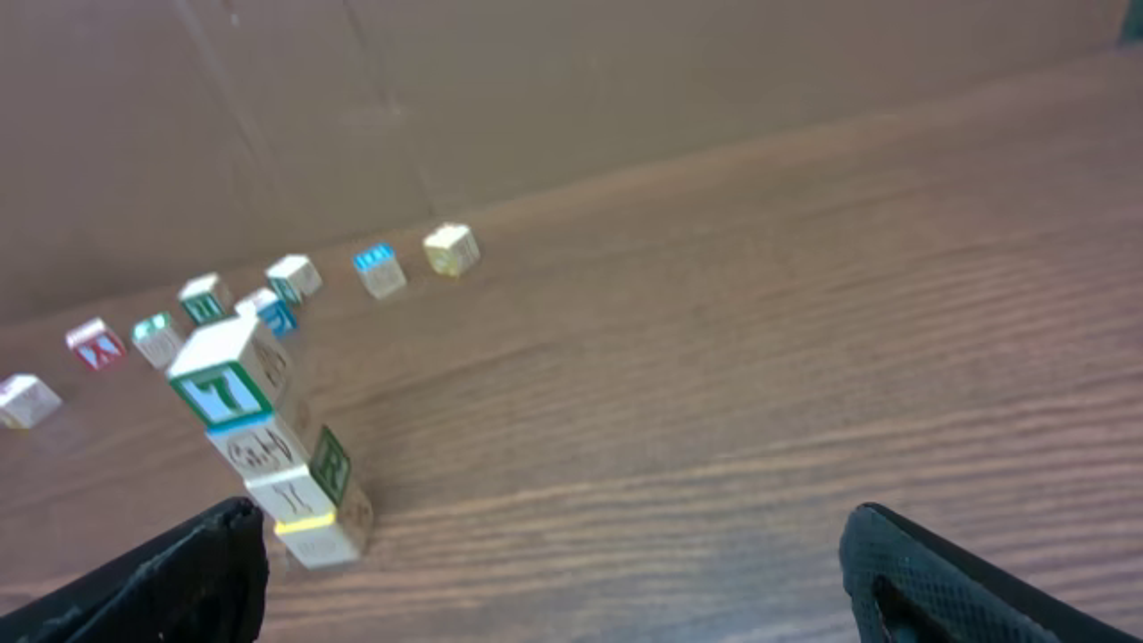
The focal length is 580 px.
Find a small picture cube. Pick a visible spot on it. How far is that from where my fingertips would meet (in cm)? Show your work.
Where the fingertips would meet: at (565, 531), depth: about 9.5 cm
Small picture cube: at (379, 268), depth: about 47.7 cm
Ahead = object depth - fingertip depth = 47.7 - 9.5 = 38.2 cm
Right of the fingertips: about -15.4 cm
Down from the fingertips: about -7.6 cm
Distance = sqrt(ahead^2 + right^2 + down^2) = sqrt(38.2^2 + (-15.4)^2 + (-7.6)^2) = 41.9 cm
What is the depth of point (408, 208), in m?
0.609
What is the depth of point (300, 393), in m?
0.257
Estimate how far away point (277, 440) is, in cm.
24.0
